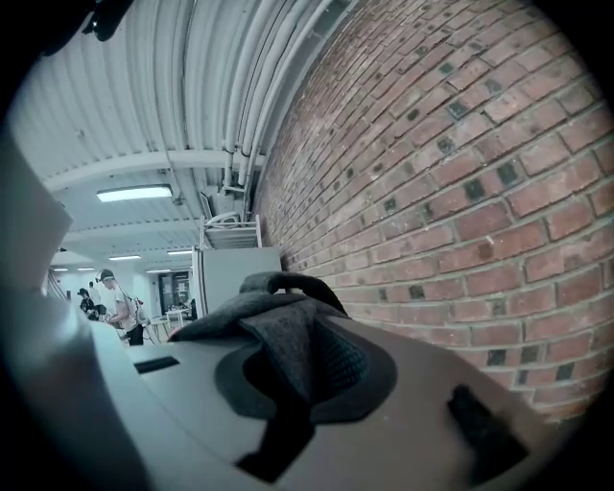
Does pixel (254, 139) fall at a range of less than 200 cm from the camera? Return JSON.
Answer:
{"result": true}
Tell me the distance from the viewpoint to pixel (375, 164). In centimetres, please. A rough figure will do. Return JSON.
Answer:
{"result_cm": 38}
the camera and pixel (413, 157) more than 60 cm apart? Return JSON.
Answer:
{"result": false}
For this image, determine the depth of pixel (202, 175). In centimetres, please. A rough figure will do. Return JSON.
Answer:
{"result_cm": 175}
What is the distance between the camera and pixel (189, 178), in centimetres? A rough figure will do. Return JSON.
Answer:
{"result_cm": 171}
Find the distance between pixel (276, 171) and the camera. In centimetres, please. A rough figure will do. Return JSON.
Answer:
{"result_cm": 117}
